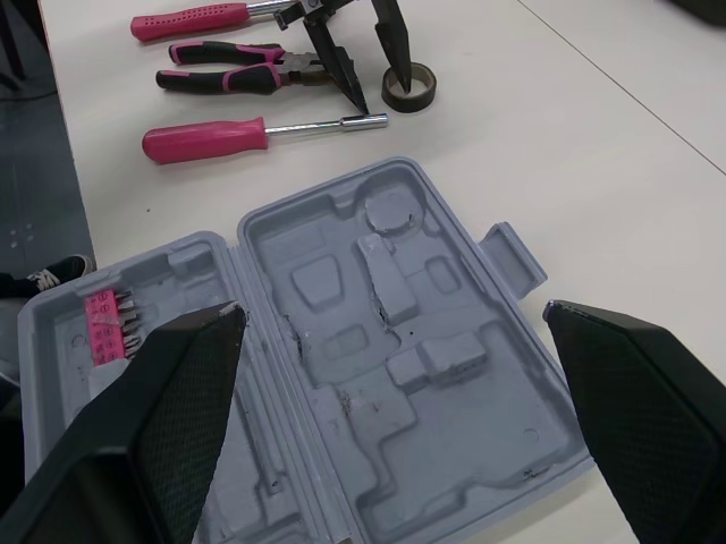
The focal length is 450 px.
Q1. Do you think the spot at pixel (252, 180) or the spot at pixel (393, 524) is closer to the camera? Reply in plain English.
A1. Of the spot at pixel (252, 180) and the spot at pixel (393, 524), the shallower in depth is the spot at pixel (393, 524).

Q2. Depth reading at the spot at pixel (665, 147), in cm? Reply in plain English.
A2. The camera is separated from the spot at pixel (665, 147) by 28.6 cm.

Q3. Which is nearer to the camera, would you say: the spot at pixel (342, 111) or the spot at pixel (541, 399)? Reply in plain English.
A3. Of the spot at pixel (342, 111) and the spot at pixel (541, 399), the one in front from the camera's view is the spot at pixel (541, 399).

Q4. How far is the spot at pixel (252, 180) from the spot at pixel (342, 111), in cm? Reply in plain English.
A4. Straight-line distance, the spot at pixel (252, 180) to the spot at pixel (342, 111): 8.4 cm.

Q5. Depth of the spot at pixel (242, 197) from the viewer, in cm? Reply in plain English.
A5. From the viewpoint of this photo, the spot at pixel (242, 197) is 28.9 cm away.

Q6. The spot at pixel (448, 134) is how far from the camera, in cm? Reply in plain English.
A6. Looking through the camera, the spot at pixel (448, 134) is about 30.1 cm away.

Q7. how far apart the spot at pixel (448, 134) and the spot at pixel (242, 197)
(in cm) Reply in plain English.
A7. Measured point to point, the spot at pixel (448, 134) and the spot at pixel (242, 197) are 14.5 cm apart.

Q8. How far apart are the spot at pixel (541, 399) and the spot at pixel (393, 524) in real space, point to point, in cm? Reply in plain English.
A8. The real-world distance between the spot at pixel (541, 399) and the spot at pixel (393, 524) is approximately 8.9 cm.

